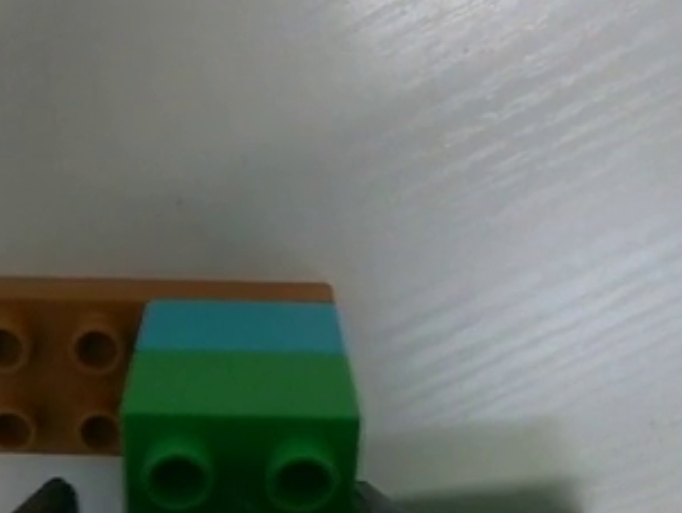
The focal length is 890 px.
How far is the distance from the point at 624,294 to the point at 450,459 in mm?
44

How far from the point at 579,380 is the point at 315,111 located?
0.230 ft

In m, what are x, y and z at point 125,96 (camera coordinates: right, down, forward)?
(-0.035, -0.026, 0.144)

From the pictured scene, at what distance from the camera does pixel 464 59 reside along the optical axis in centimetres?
14.8

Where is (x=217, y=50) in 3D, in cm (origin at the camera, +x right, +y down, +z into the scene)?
(-2.0, -3.2, 14.3)

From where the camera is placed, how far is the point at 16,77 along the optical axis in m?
0.141

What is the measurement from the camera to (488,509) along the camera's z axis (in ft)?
0.582

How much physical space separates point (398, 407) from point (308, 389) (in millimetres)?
66

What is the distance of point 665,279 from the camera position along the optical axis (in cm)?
16.5

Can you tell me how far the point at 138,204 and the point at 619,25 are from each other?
81 mm

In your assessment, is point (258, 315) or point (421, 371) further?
point (421, 371)

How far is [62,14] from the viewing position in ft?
0.454

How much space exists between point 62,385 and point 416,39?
8.1 centimetres

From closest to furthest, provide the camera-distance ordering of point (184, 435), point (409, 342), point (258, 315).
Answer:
point (184, 435) < point (258, 315) < point (409, 342)

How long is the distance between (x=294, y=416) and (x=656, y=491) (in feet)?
0.357

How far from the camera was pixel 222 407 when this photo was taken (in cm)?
9.9

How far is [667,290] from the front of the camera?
0.542 feet

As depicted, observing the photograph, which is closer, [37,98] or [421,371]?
[37,98]

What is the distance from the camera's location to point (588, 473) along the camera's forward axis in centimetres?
17.7

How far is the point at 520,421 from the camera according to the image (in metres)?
0.171

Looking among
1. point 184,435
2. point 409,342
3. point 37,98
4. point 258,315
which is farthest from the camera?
point 409,342

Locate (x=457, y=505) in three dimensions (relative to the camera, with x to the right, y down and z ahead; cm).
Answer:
(2.3, 4.9, 17.6)

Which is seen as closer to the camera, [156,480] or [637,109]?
[156,480]
